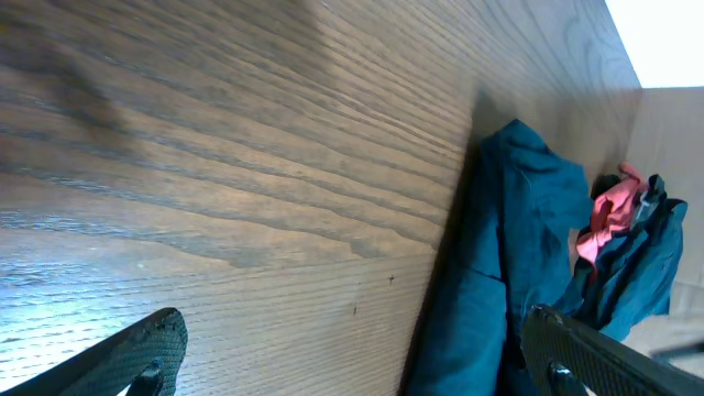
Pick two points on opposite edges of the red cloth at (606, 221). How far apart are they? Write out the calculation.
True span ≈ 19.3 cm
Opposite edges: (583, 258), (639, 172)
Span in pixels = √((639 - 583)² + (258 - 172)²) = 103 px
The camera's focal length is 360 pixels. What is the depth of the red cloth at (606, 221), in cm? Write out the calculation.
Depth = focal length · true span / span in pixels = 360 · 19.3 / 103 = 67.5 cm
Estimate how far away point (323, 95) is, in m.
0.190
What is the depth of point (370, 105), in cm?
21.5
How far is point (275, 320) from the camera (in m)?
0.194
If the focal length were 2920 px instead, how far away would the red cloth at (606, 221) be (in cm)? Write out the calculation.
Depth = focal length · true span / span in pixels = 2920 · 19.3 / 103 = 547.1 cm
